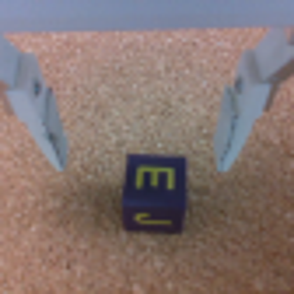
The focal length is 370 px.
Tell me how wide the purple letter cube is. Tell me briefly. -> I'd say 3.3 cm.
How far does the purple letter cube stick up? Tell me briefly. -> It stands 3.6 cm high.
